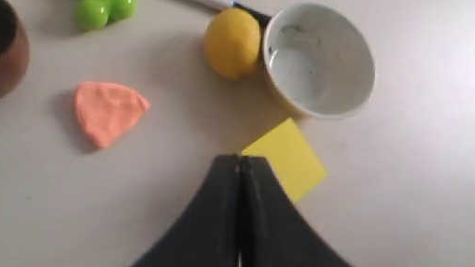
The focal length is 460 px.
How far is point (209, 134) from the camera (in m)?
0.45
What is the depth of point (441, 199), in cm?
50.8
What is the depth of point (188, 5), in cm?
49.4
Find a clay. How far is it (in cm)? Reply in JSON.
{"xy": [109, 107], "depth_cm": 41.1}
